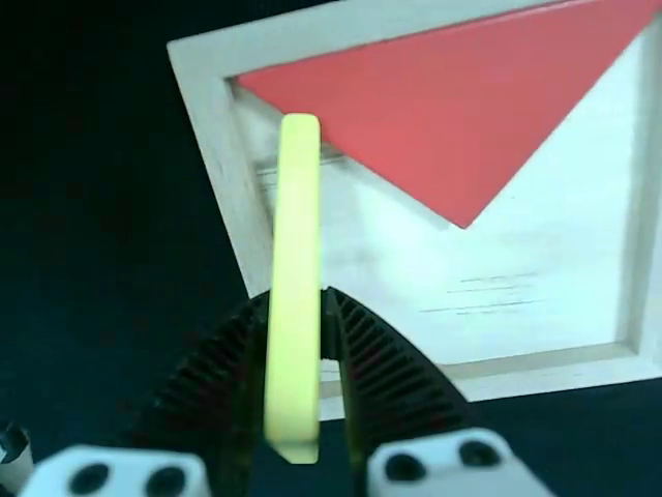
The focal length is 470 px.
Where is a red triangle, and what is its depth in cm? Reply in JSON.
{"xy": [455, 113], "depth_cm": 12.0}
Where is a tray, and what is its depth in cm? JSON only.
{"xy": [220, 145], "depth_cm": 12.5}
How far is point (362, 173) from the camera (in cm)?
13.2
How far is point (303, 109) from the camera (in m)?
0.120
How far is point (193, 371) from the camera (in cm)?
9.8
